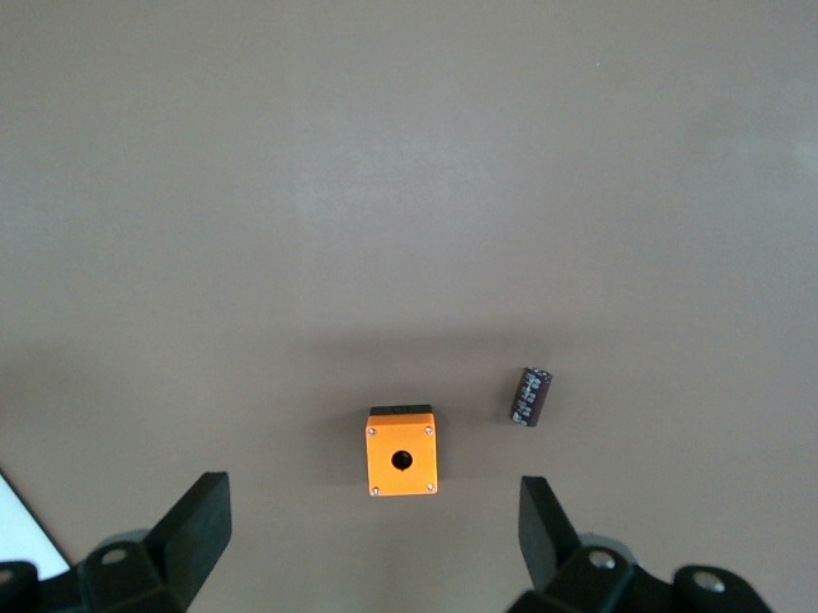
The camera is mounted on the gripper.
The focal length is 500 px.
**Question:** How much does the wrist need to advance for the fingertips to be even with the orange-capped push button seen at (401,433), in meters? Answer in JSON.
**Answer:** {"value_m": 0.336}

